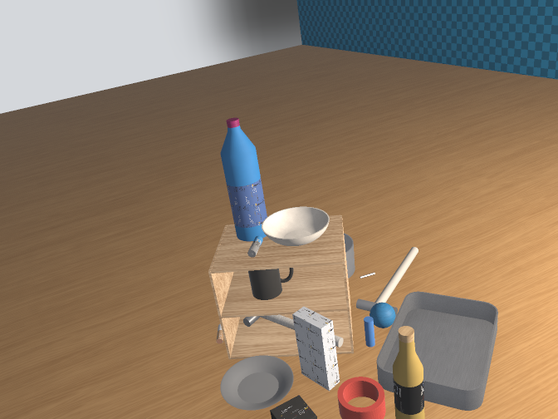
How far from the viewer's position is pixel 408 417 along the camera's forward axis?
1.067m

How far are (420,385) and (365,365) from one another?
23.6cm

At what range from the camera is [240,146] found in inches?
48.71

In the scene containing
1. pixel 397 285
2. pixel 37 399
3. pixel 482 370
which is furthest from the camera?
pixel 397 285

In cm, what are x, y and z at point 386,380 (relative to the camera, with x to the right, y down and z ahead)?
(24.1, 38.2, 116.6)

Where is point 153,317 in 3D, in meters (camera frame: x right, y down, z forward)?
(-0.380, 0.325, 1.560)

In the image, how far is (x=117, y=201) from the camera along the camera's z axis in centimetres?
243.6

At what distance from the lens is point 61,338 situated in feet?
5.004

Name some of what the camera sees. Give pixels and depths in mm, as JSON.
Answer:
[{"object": "battery", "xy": [255, 246], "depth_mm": 1267}, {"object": "bottle", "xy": [408, 378], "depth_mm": 1021}, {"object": "ball", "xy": [383, 315], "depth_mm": 1336}]

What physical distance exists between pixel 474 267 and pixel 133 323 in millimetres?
1035

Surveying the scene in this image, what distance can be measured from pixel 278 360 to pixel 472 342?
18.71 inches

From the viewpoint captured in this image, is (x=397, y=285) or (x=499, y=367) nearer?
(x=499, y=367)

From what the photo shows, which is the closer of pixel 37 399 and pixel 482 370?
pixel 482 370

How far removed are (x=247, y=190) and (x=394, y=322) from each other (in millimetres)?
491

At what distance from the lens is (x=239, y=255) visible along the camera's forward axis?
1.277 m

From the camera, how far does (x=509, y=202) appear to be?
1.896m

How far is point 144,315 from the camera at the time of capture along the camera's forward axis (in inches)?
61.94

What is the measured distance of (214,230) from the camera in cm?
202.1
